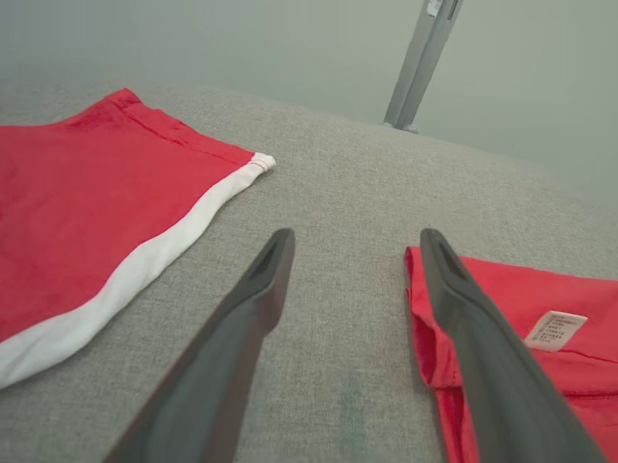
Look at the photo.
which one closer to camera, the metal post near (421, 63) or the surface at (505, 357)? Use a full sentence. Between the metal post near (421, 63) and the surface at (505, 357), the one that comes first in depth is the surface at (505, 357).
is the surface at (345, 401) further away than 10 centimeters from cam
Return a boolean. true
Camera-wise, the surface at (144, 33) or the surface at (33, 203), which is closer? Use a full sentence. Weighing the surface at (144, 33) against the surface at (33, 203) for camera distance, the nearer is the surface at (33, 203).
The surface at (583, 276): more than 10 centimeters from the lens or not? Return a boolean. true
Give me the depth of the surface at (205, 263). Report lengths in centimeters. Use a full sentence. The camera is separated from the surface at (205, 263) by 19.3 centimeters.
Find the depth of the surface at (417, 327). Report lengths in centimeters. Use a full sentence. The surface at (417, 327) has a depth from the camera of 17.6 centimeters.
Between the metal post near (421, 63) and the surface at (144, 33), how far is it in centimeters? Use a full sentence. The 3D distance between the surface at (144, 33) and the metal post near (421, 63) comes to 54.4 centimeters.
